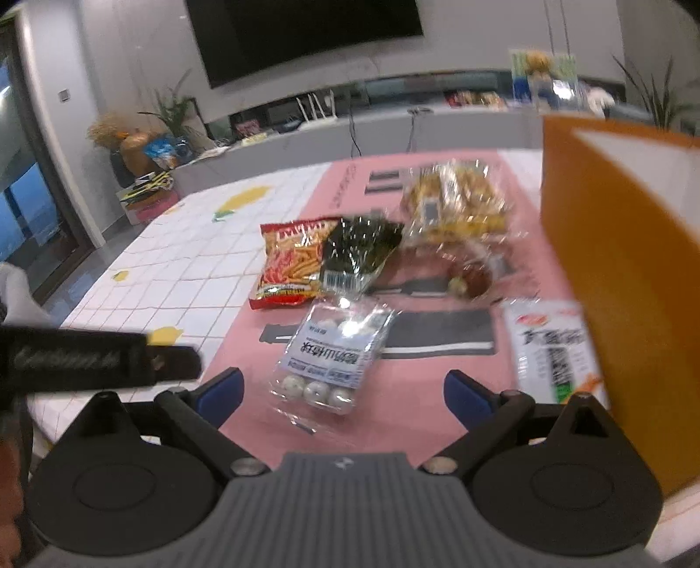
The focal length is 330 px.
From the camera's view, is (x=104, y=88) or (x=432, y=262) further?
(x=104, y=88)

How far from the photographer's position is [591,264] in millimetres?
174

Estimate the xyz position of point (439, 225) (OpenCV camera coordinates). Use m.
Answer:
(0.071, -0.051, 0.235)

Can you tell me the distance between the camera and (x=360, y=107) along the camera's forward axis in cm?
152.4

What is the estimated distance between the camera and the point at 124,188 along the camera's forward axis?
6.282ft

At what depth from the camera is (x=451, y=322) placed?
0.725ft

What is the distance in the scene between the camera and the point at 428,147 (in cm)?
137.9

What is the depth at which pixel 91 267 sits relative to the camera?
176.2 centimetres

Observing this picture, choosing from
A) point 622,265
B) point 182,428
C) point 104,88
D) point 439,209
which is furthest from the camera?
point 104,88

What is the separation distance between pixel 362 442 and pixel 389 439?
15mm

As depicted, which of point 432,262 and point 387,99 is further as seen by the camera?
point 387,99

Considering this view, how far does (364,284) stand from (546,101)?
1.542m

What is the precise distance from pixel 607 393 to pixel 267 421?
21.0 centimetres

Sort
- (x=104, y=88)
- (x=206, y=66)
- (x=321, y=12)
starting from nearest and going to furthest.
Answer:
(x=321, y=12) < (x=206, y=66) < (x=104, y=88)

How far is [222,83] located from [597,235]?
193.1cm

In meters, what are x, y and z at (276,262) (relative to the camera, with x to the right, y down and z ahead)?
(-0.058, -0.027, 0.275)

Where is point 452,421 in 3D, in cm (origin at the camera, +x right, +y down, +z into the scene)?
(5.9, 6.9, 16.4)

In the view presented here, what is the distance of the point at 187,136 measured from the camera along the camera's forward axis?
169.8cm

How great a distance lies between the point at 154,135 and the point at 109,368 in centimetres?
230.9

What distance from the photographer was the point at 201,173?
168.5 cm

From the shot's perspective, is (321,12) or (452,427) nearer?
(452,427)

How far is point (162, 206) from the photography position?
5.669ft

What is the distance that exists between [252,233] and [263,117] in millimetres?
1657
